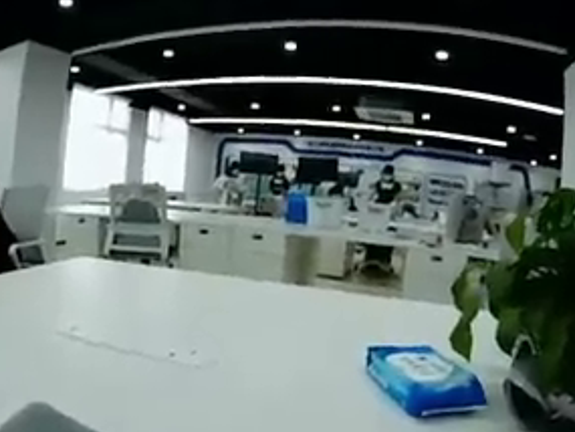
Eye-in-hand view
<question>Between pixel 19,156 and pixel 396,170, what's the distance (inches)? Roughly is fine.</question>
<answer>Estimated: 175 in.</answer>
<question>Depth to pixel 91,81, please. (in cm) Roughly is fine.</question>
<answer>Roughly 499 cm.</answer>
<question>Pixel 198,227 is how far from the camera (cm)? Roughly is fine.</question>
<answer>I'd say 287 cm.</answer>
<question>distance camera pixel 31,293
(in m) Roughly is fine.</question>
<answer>About 0.80 m.</answer>
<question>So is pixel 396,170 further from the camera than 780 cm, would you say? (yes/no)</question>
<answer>no</answer>
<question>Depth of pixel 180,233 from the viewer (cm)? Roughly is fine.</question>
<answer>Around 288 cm.</answer>
